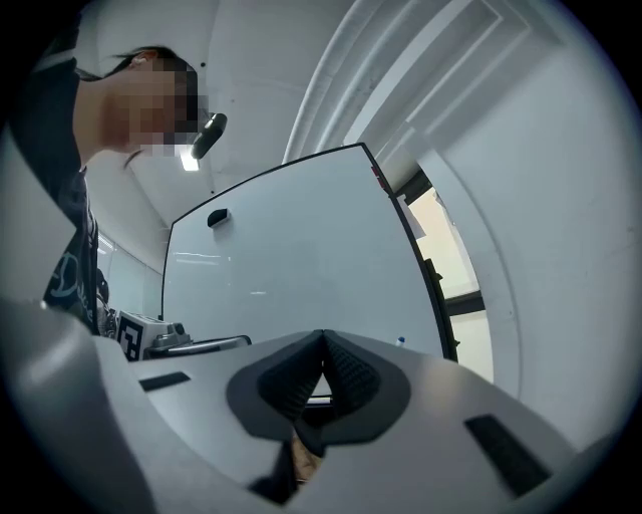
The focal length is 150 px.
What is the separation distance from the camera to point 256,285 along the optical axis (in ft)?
1.61

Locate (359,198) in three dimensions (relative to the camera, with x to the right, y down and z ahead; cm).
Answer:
(13.3, -20.4, 50.6)

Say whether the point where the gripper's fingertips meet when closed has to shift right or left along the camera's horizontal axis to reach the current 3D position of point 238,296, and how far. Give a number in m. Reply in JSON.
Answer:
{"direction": "left", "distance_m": 0.293}

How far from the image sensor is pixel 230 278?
0.52m

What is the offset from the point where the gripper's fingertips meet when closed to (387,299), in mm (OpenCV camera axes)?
(191, 69, 289)

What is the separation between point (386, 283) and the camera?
408 millimetres

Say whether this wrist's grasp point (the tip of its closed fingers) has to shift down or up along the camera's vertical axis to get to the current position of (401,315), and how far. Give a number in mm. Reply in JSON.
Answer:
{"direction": "down", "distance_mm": 112}

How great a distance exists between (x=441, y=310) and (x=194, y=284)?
0.93 metres

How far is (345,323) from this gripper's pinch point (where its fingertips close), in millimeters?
332

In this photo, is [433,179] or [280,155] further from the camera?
[280,155]

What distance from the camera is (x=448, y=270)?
786 millimetres

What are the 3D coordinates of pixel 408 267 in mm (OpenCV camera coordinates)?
(254, 33, 406)

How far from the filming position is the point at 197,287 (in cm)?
54.7

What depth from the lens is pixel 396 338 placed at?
1.176 feet

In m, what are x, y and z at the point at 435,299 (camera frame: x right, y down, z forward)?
(0.321, 0.123, 0.359)

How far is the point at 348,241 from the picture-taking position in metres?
0.47

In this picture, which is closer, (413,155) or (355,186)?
(355,186)

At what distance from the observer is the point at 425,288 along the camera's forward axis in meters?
0.38

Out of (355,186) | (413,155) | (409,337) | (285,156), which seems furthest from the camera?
(285,156)

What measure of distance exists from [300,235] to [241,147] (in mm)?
2289

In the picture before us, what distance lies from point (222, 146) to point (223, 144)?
0.04m

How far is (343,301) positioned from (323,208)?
32.3cm

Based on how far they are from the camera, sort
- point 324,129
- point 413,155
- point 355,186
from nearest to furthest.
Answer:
point 355,186 < point 413,155 < point 324,129

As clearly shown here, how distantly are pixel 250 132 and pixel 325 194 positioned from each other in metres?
2.09

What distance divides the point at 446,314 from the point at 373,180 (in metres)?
0.51

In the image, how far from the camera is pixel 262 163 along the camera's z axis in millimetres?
2127

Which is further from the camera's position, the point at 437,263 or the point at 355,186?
the point at 437,263
